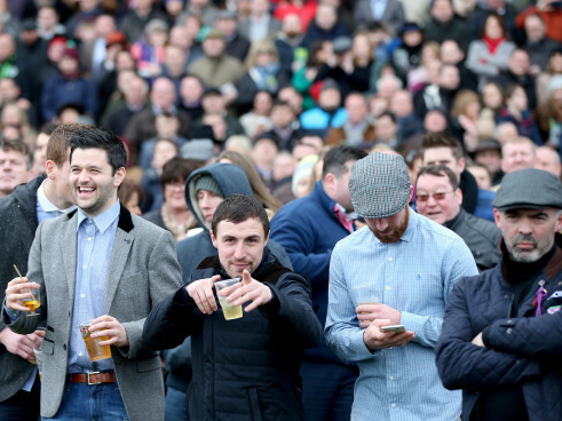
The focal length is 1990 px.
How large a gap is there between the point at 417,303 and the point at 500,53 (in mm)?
20552

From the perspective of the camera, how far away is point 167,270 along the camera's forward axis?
10.1 m

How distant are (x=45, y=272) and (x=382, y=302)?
1727mm

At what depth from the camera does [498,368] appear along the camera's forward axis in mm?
8196

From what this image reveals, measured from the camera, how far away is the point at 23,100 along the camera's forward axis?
101 feet

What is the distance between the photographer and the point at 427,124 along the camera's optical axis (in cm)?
2507

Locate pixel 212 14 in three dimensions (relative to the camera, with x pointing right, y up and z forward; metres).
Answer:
(-1.17, 3.33, 33.74)

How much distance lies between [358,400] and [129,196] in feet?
20.6

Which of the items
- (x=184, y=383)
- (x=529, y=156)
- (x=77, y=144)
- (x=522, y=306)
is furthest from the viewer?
(x=529, y=156)

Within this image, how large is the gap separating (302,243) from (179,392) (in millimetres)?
1245

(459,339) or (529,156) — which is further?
(529,156)

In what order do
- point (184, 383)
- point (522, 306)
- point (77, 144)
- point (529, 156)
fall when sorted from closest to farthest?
point (522, 306) → point (77, 144) → point (184, 383) → point (529, 156)

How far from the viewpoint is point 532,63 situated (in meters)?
30.1

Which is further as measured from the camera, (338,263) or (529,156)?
(529,156)

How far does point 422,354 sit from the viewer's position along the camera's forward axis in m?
9.83

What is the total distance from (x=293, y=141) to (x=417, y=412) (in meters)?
16.6

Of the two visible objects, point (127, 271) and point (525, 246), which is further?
point (127, 271)

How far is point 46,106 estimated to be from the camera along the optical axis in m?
30.8

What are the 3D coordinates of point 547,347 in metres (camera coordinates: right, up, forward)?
(1.07, -0.55, 7.96)

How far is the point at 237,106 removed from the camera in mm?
29430

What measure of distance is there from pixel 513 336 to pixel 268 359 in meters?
1.48

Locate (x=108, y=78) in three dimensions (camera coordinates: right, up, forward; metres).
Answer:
(-2.67, 2.05, 30.75)

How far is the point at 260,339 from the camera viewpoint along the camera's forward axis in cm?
918
